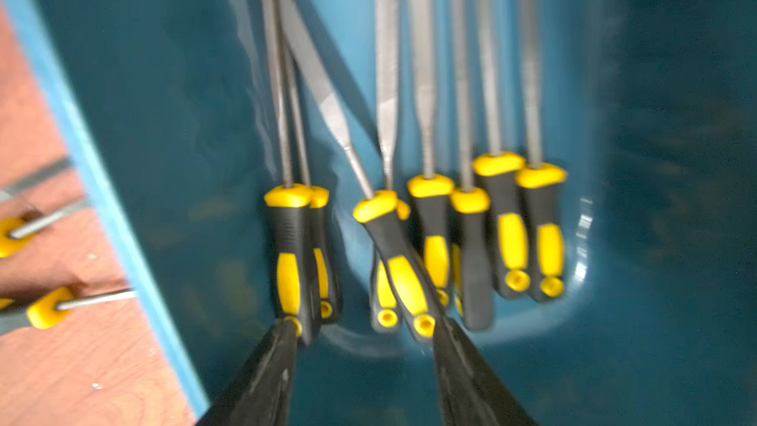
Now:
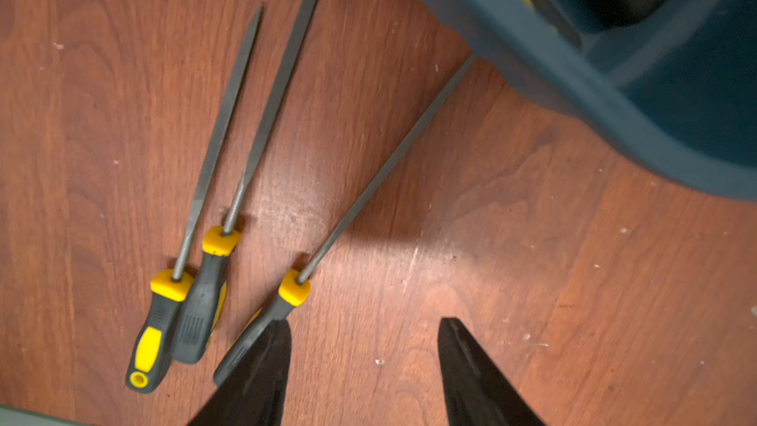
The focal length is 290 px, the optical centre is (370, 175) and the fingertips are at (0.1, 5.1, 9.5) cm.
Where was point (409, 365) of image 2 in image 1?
[118, 400]
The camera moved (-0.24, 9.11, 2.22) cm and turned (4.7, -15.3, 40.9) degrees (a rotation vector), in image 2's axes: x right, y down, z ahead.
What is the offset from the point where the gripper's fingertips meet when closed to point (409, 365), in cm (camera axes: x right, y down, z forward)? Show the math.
In image 1: (118, 400)
Lens distortion: small
Without the rotation = (118, 400) rotated by (-4.7, 15.3, -40.9) degrees = (408, 499)
Parallax in y = 499 − 365 = 134 px
Pixels from centre = 499 − 175 = 324 px
Depth = (focal length × move down − pixels from centre × move ahead) / parallax = (290 × 9.11 − 324 × 2.22) / 134 = (2641.9 − 719.28) / 134 = 1922.62 / 134 = 14.3 cm
Right of the camera ≈ 1.9 cm
Down from the camera ≈ 8.8 cm
From the fingertips = (right, down, depth) − fingertips = (1.9, 8.8, 14.3) − (0.1, 5.1, 9.5) = (1.8, 3.7, 4.8) cm
Is that point where the fingertips would close? no
